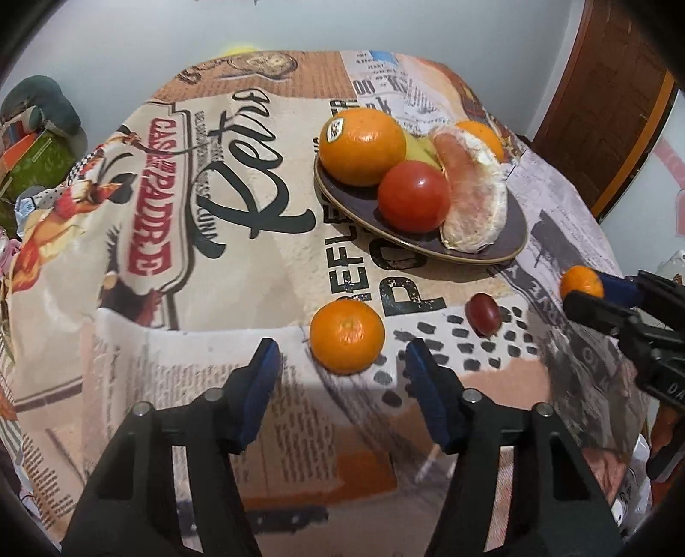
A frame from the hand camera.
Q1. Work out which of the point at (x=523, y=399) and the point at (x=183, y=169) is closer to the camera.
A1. The point at (x=523, y=399)

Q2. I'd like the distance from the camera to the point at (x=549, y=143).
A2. ~139.2 cm

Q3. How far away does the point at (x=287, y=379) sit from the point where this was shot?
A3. ~12.6 cm

